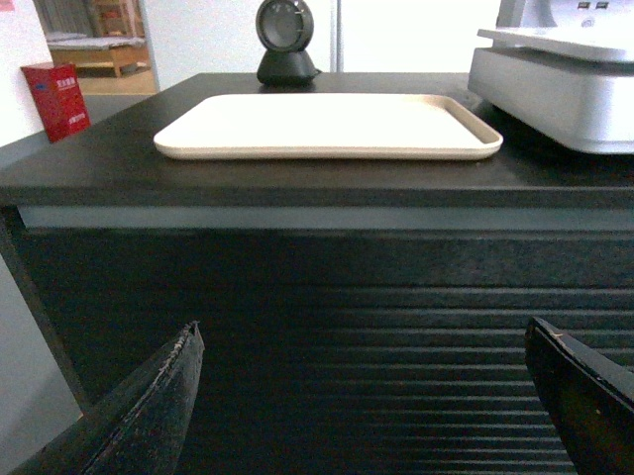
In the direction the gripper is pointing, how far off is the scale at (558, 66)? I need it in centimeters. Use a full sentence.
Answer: Measured along the approach axis, the fingertips are short of the scale at (558, 66) by 27.6 cm.
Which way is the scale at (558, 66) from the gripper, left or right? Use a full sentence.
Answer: The scale at (558, 66) is positioned to the gripper's right.
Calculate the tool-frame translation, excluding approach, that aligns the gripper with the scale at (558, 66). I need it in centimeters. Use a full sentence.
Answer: In the end effector's frame, pointing the fingers straight at the scale at (558, 66) calls for a shift of 18.0 cm right and 3.2 cm up.
